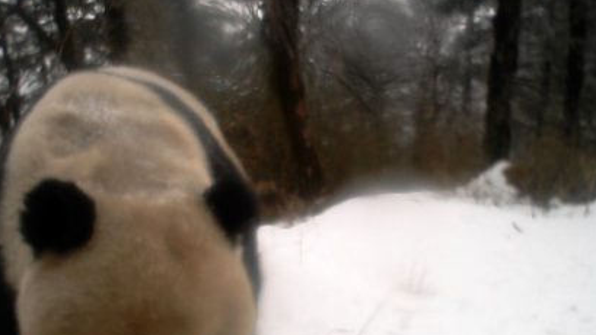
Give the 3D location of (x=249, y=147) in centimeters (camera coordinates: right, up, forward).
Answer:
(-60, 22, 652)

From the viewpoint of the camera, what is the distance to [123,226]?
4.64 feet

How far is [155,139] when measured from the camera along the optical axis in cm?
188

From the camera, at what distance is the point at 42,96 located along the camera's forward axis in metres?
2.41

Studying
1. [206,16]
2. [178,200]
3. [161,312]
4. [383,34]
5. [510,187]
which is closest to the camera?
[161,312]

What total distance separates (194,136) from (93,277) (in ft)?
3.08

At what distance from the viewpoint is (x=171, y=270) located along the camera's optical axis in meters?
1.37

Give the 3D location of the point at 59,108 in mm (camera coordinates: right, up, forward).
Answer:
(-900, 219, 1975)

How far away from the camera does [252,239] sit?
225cm

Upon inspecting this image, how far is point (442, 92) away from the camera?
960 cm

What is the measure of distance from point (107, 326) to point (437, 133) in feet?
20.7

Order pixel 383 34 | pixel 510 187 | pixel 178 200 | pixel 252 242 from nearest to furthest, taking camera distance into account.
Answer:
pixel 178 200 → pixel 252 242 → pixel 510 187 → pixel 383 34

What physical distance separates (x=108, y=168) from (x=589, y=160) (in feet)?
19.1

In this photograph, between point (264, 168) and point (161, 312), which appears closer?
point (161, 312)

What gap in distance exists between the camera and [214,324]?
147 centimetres

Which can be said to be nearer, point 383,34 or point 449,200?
point 449,200

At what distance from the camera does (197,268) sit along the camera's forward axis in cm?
144

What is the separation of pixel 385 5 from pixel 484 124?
263 centimetres

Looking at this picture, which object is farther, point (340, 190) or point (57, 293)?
point (340, 190)

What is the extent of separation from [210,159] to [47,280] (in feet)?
2.95

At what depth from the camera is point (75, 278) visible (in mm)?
1332

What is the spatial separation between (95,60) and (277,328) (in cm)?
546

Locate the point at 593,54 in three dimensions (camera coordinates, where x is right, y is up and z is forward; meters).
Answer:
(6.92, 2.60, 13.71)
